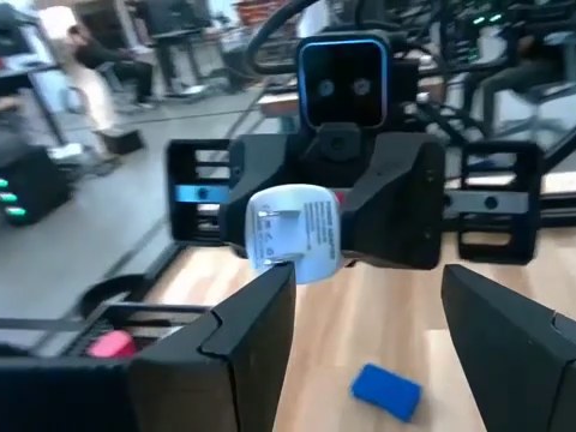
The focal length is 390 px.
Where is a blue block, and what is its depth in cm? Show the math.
Location: (381, 388)
Endpoints: (358, 377), (415, 405)
Size in the image = √((415 - 358)² + (405 - 377)²) = 64 px
Actual size ≈ 6.1 cm
Distance = focal length · actual size / size in the image = 390 · 6.1 / 64 = 37.2 cm
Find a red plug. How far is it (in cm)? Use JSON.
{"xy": [114, 346], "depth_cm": 44.5}
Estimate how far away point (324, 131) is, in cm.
19.6
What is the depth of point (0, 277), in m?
2.375
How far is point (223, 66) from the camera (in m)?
4.763
